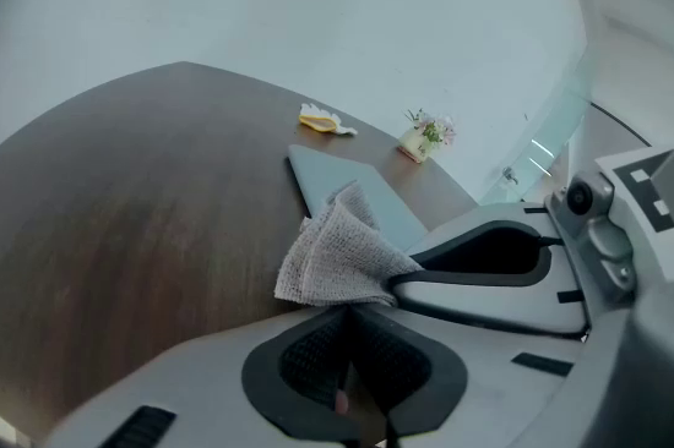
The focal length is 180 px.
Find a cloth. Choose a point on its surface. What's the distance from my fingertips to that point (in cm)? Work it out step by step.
Where the fingertips would meet: pixel (361, 299), depth ≈ 11.0 cm
Cloth: pixel (338, 262), depth ≈ 9.0 cm
Forward = object depth - fingertip depth = 9.0 - 11.0 = -2.0 cm
Right of the fingertips ≈ -1.3 cm
Down from the fingertips ≈ -3.0 cm
Total distance = √(forward² + right² + down²) = √((-2.0)² + (-1.3)² + (-3.0)²) = 3.8 cm
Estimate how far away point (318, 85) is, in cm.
59.8
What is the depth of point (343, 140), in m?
0.401
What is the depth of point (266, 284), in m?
0.110
